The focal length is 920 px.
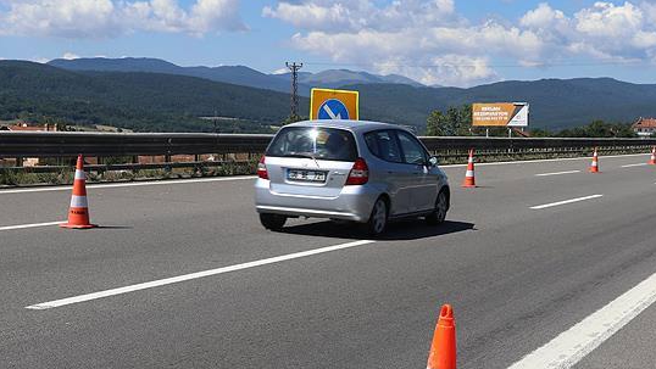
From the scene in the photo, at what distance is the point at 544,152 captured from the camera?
158 ft

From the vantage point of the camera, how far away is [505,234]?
12524 millimetres

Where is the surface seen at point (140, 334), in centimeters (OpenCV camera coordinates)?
(-121, 97, 593)

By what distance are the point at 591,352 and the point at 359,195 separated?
5.38m

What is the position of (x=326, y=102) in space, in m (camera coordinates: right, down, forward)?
(-0.05, -2.15, 24.16)

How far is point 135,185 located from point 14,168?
246cm

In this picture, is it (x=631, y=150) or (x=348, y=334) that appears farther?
(x=631, y=150)

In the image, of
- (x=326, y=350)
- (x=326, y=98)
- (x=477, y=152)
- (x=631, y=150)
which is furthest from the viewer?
(x=631, y=150)

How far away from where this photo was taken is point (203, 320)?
21.1 ft

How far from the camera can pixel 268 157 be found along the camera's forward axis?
38.4ft

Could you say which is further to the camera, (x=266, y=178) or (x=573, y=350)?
(x=266, y=178)

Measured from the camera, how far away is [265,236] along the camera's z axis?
11191mm

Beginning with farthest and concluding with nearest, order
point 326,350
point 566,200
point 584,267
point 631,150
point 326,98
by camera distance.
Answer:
1. point 631,150
2. point 326,98
3. point 566,200
4. point 584,267
5. point 326,350

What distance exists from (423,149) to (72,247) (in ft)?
17.5

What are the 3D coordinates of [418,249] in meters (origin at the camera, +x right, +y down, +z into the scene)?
(1.06, 0.76, 10.81)

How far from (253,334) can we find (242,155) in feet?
67.9

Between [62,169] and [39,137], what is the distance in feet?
3.06

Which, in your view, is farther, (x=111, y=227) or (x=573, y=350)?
(x=111, y=227)

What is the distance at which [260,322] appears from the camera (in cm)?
647

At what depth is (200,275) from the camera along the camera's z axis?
26.9ft

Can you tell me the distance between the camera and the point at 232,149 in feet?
82.2

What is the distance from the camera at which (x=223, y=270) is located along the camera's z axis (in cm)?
851

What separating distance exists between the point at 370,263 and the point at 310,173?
2.25 meters
